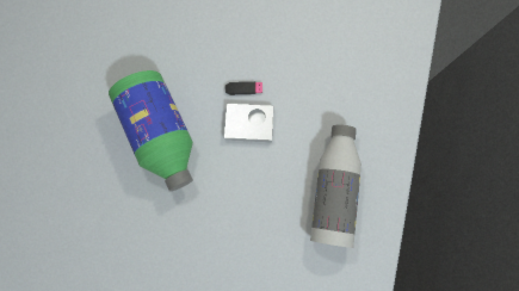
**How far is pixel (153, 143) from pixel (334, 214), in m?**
0.218

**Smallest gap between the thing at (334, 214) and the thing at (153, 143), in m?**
0.147

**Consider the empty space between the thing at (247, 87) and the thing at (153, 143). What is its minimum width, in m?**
0.068

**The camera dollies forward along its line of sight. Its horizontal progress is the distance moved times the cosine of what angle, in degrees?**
80

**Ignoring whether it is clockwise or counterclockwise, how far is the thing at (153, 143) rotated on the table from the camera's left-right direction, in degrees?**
63

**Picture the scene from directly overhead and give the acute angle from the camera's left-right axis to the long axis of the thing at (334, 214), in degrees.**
81

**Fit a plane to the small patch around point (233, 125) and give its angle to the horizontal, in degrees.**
0

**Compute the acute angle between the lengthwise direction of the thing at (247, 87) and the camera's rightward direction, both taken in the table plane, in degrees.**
2

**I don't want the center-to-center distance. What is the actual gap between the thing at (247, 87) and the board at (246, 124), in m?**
0.015

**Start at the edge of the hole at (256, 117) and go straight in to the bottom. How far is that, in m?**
0.013

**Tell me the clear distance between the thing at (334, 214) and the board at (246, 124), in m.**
0.064

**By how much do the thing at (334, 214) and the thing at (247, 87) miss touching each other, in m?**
0.102

